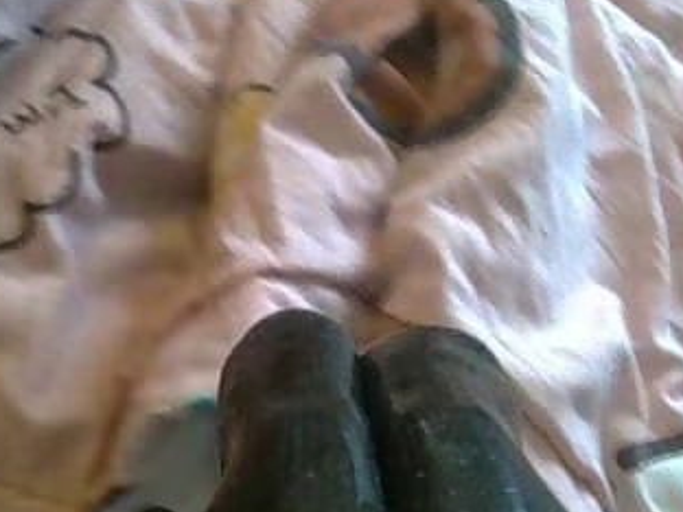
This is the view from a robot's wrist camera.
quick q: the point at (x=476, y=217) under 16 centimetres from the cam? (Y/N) N
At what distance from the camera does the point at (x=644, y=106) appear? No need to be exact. 43 centimetres
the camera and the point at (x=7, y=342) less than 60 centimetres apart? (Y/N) Y
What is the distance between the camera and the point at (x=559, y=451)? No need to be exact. 30 centimetres
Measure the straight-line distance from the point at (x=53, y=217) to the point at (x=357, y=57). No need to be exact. 14 centimetres
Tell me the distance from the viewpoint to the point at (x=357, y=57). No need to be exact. 35 centimetres
